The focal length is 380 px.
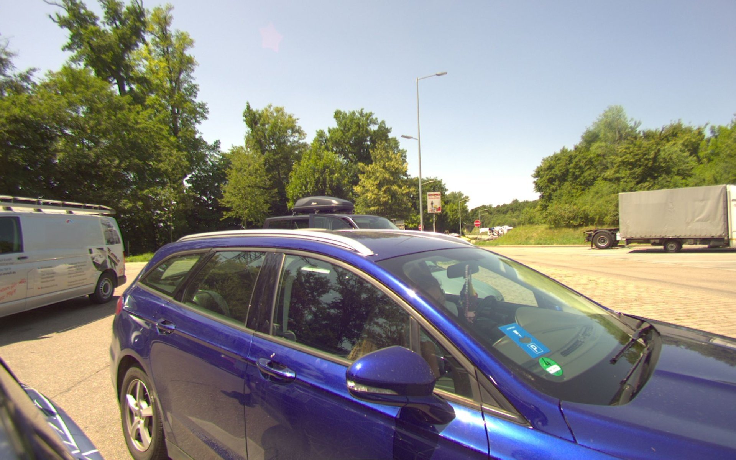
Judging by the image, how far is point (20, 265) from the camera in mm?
6141

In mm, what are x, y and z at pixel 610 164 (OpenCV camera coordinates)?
(29201, -7314, 45026)

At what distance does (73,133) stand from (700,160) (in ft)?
185

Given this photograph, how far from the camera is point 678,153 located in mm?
35950

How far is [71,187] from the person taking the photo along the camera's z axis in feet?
78.6

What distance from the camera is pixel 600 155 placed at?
47379 millimetres

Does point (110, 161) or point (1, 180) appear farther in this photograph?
point (110, 161)

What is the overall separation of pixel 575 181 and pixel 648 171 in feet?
31.8

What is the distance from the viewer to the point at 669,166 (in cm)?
3438

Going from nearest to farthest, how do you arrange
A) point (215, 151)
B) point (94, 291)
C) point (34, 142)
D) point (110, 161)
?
point (94, 291) → point (34, 142) → point (110, 161) → point (215, 151)

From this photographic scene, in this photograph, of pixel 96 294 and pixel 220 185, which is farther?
pixel 220 185

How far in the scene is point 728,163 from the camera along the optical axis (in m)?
30.8

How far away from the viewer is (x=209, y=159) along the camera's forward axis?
39081 mm

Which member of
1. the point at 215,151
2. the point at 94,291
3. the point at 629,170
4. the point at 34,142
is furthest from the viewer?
the point at 215,151

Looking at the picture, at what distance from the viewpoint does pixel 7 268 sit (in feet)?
19.5

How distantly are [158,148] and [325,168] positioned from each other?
1389 cm

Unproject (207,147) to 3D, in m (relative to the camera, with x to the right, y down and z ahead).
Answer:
(-17.51, -8.97, 43.18)

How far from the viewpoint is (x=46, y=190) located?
24337 millimetres

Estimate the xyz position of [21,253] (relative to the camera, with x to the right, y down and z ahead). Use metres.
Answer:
(-5.53, 0.40, 6.20)

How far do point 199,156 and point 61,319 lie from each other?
36.4m

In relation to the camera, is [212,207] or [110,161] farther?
[212,207]

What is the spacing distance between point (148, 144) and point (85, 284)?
79.3 feet

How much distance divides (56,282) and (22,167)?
1951 cm
